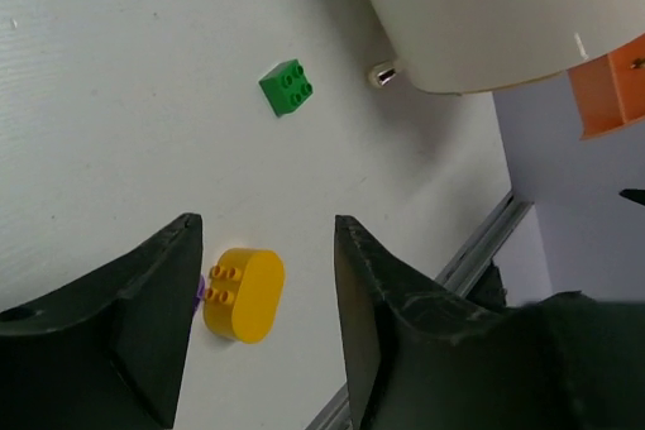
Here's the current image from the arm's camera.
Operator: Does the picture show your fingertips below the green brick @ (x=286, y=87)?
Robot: yes
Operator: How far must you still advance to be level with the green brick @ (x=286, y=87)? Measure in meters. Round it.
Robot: 0.21
